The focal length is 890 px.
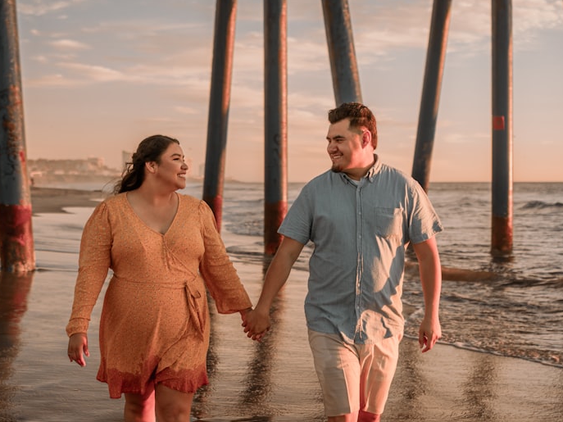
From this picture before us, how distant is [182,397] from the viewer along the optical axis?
10.9 feet

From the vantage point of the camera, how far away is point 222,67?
16018 millimetres

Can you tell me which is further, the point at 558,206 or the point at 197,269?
the point at 558,206

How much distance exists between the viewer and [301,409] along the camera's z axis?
475cm

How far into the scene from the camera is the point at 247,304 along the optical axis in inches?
142

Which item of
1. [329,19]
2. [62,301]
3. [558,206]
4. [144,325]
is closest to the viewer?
[144,325]

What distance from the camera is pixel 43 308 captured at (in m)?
7.45

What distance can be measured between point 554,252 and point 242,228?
32.0ft

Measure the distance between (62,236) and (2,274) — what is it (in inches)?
287

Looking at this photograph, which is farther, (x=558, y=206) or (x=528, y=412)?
(x=558, y=206)

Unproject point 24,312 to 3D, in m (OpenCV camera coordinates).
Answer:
(-2.09, 0.83, 7.19)

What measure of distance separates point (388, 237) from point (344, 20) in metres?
7.80

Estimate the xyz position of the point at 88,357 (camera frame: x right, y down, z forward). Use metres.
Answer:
(-1.27, 0.96, 5.80)

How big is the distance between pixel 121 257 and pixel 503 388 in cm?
305

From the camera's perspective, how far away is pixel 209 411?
460 centimetres

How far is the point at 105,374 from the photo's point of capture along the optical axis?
11.0 ft

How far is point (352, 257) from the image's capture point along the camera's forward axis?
3455 millimetres

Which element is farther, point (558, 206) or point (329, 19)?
point (558, 206)

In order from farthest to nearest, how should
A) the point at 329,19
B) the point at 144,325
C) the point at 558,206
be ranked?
the point at 558,206 > the point at 329,19 > the point at 144,325

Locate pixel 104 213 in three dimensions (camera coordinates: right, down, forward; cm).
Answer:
(-67, 1, 337)

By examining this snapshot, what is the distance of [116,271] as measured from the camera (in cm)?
338

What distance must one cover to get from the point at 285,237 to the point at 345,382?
0.63m

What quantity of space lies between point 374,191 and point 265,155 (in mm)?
10434
